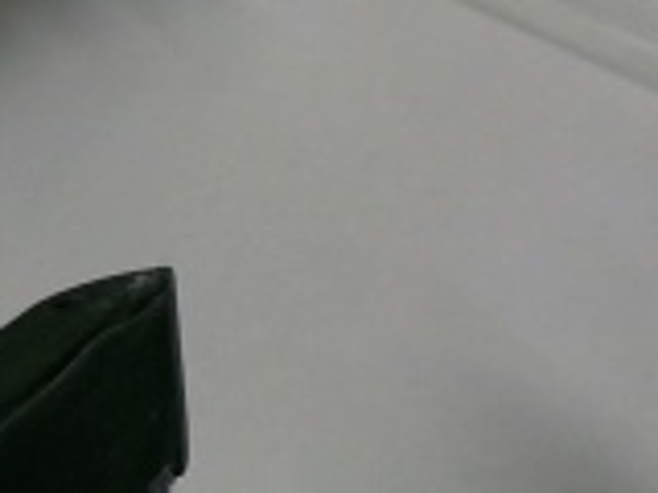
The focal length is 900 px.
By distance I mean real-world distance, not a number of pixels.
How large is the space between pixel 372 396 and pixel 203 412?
0.140ft

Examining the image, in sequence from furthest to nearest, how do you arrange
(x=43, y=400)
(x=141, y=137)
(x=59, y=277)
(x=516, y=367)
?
(x=141, y=137) → (x=59, y=277) → (x=516, y=367) → (x=43, y=400)

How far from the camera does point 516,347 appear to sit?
0.568 ft

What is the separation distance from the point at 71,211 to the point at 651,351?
186mm

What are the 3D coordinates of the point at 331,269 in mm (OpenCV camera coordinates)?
(1, 5, 213)

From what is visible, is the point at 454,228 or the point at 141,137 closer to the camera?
the point at 454,228

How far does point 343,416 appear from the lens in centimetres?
18.6

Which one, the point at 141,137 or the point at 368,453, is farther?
the point at 141,137

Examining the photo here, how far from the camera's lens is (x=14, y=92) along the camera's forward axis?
0.354 metres

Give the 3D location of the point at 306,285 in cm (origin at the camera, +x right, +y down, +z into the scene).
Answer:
(-0.4, 0.9, 21.4)

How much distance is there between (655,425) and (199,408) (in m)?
0.103

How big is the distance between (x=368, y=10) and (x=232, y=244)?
0.086 meters

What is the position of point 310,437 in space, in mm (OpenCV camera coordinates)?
(-3, 39, 187)

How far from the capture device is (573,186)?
7.44 inches

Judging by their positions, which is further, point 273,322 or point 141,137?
point 141,137

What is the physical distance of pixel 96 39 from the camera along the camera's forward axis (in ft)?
1.142

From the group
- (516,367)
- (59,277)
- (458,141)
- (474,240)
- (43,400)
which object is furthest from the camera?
(59,277)

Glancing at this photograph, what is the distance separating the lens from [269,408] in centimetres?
19.8

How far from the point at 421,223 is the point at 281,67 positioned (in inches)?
3.59

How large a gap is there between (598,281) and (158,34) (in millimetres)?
207

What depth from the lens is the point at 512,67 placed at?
0.223m

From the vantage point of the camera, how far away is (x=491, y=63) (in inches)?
8.99

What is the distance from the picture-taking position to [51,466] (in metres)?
0.074
